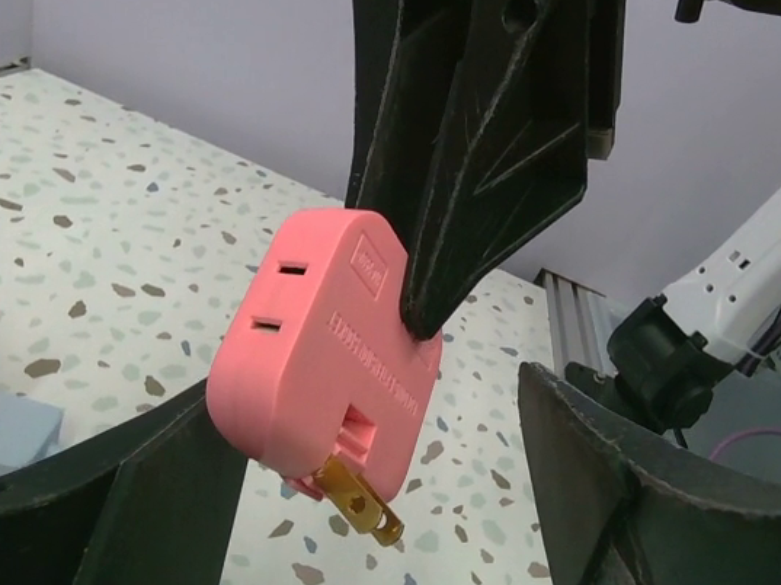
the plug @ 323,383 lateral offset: Left 1.0 centimetres.
